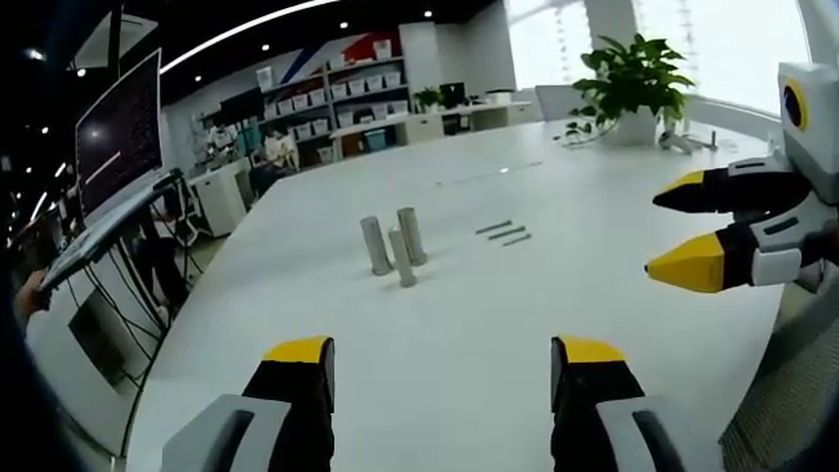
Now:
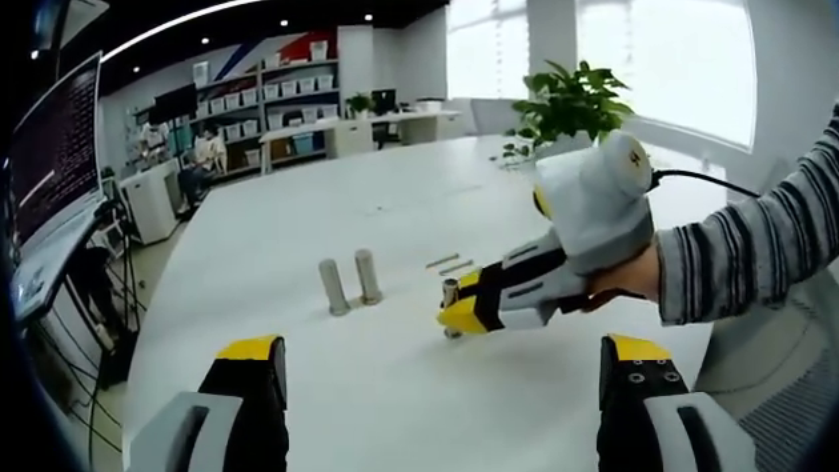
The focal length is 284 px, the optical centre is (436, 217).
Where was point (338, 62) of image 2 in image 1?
[404, 59]
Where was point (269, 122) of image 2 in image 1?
[340, 120]
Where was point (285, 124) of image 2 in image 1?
[356, 122]
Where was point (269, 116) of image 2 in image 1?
[339, 115]
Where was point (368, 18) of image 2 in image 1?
[427, 14]
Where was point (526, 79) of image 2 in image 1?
[583, 57]
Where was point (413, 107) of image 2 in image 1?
[483, 99]
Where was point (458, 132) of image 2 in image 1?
[527, 120]
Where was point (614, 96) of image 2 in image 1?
[673, 69]
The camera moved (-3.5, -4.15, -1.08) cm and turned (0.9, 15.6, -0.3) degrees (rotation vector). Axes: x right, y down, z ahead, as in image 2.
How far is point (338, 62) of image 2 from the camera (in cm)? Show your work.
Match in image 1: (404, 59)
Lens distortion: too large to triangulate
Depth by eye ≈ 431.5 cm
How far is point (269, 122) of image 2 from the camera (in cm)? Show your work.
Match in image 1: (340, 120)
Lens distortion: too large to triangulate
Depth by eye ≈ 395.4 cm
